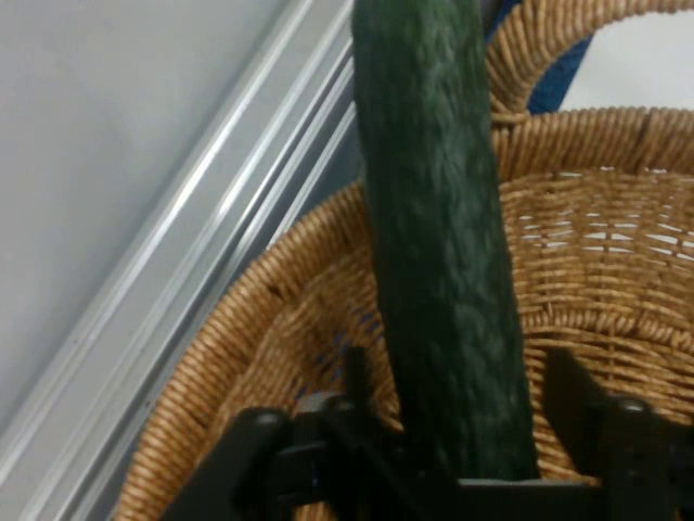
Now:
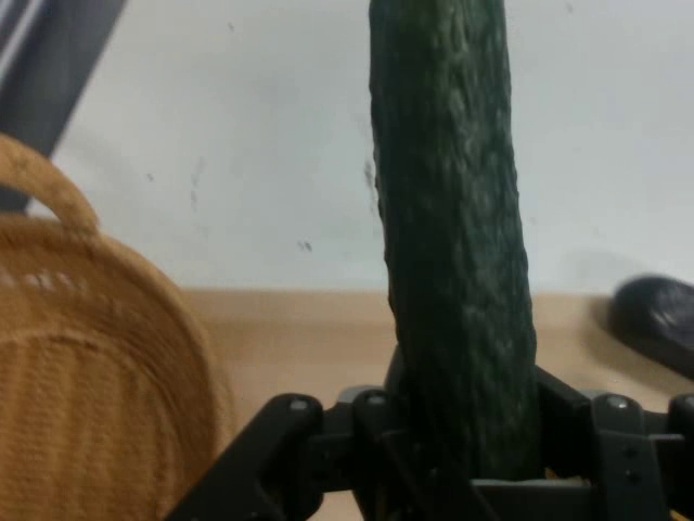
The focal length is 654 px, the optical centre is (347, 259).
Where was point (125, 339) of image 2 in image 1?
out of view
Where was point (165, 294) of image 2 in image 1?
out of view
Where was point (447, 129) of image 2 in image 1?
moved
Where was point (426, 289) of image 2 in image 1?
moved
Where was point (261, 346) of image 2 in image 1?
out of view
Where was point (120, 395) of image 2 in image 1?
out of view
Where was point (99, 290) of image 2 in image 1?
out of view
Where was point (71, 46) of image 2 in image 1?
out of view
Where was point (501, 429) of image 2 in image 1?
moved
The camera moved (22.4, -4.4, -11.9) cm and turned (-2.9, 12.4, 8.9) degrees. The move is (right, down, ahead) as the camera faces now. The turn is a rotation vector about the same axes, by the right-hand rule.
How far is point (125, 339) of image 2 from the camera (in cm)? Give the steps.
Match in image 1: out of view, so can't triangulate
Estimated depth: about 37.9 cm
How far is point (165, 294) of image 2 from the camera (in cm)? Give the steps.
Match in image 1: out of view, so can't triangulate
Estimated depth: about 34.2 cm
